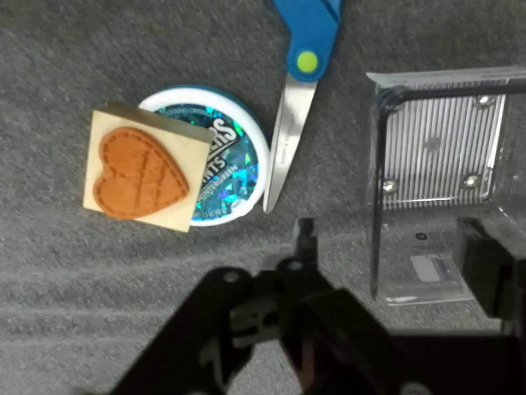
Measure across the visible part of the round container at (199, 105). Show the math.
True size ≈ 7.7 cm
Edge pixels: (186, 85), (243, 215)
Size in the image = √((243 − 186)² + (215 − 85)²) = 142 px
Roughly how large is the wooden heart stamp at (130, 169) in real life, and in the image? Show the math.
True size ≈ 4.2 cm
Edge pixels: (110, 131), (153, 213)
Size in the image = √((153 − 110)² + (213 − 131)²) = 93 px
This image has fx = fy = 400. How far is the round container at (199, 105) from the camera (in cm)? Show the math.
Depth = focal length × true size / size in the image = 400 × 7.7 / 142 = 21.7 cm
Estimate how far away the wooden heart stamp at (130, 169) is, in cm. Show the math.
Depth = focal length × true size / size in the image = 400 × 4.2 / 93 = 18.1 cm
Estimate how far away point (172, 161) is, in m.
0.191
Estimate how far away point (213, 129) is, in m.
0.214
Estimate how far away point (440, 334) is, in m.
0.098
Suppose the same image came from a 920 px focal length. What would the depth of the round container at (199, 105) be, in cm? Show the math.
Depth = focal length × true size / size in the image = 920 × 7.7 / 142 = 49.9 cm
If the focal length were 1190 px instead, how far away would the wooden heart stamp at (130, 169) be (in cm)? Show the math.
Depth = focal length × true size / size in the image = 1190 × 4.2 / 93 = 53.7 cm
